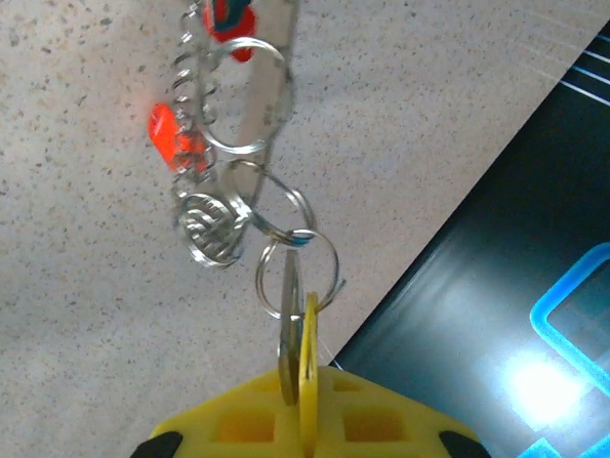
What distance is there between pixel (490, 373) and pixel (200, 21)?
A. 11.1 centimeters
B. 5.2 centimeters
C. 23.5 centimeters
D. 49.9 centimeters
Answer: D
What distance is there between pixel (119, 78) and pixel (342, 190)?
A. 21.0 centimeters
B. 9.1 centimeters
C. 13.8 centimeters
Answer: A
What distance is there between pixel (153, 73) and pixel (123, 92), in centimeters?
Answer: 1.9 centimeters
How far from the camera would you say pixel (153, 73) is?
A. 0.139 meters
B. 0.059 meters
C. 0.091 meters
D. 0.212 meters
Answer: D
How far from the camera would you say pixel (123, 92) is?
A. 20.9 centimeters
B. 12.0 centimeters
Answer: A
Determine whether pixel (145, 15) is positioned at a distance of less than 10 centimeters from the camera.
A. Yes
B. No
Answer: B
